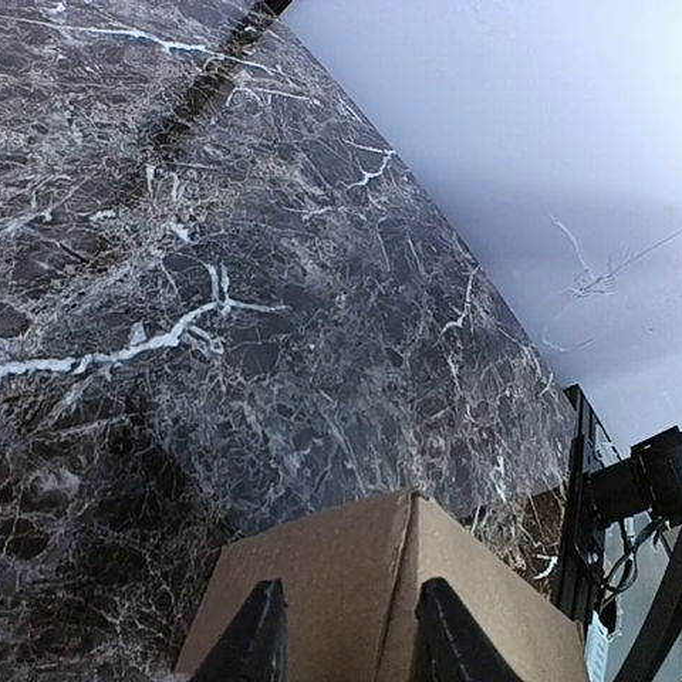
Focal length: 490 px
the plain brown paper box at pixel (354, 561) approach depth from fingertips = 2 cm
